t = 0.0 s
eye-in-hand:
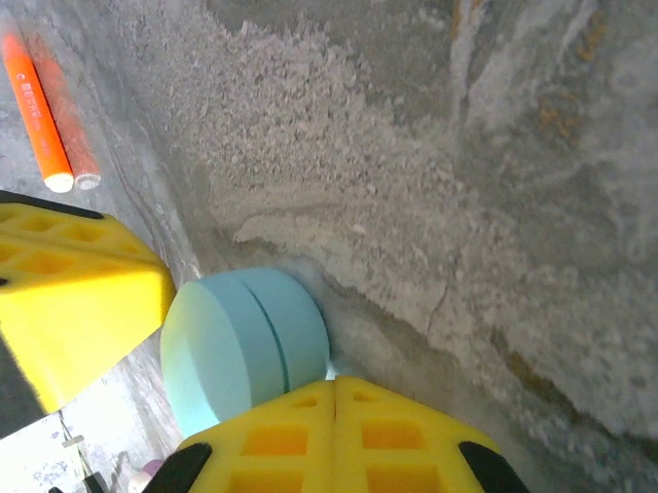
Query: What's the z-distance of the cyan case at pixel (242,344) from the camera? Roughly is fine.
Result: 8 centimetres from the camera.
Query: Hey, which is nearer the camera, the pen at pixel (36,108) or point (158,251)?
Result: Closer: point (158,251)
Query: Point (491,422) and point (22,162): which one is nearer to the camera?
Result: Point (491,422) sits closer.
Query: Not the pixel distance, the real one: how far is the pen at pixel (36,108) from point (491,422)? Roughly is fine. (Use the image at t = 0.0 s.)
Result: Somewhere around 31 centimetres.
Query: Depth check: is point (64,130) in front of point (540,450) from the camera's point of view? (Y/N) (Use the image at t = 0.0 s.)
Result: N
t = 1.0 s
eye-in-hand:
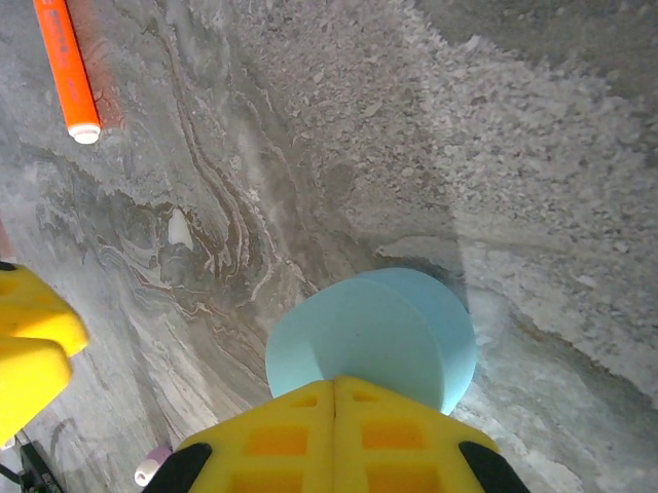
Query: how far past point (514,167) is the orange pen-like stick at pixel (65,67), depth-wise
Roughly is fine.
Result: Something like 13 centimetres.
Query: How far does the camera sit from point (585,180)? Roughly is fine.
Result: The depth is 8 centimetres.
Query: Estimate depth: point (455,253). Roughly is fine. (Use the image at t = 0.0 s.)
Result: Point (455,253) sits about 7 centimetres away.
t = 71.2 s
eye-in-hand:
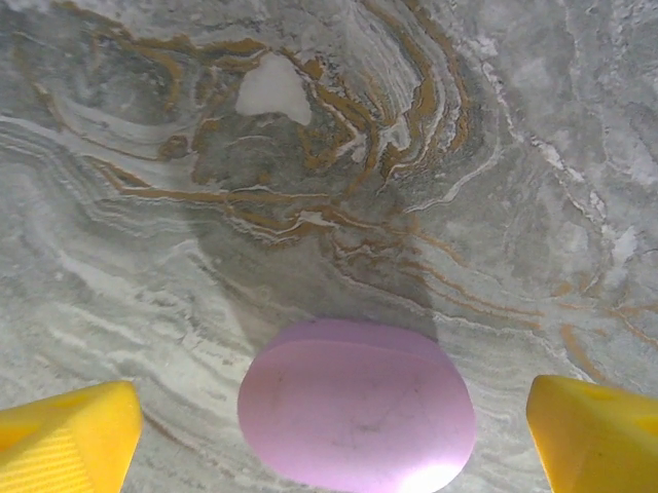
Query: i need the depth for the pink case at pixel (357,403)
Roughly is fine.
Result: Looks like 10 centimetres.
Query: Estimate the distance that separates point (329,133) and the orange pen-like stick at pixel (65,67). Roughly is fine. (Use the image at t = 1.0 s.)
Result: About 19 centimetres apart.
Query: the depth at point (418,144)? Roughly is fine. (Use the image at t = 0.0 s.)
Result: Maybe 7 centimetres.
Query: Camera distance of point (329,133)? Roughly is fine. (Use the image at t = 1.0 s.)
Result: It's about 12 centimetres away.
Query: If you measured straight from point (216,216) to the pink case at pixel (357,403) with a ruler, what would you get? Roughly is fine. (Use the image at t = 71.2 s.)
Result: It's about 7 centimetres.
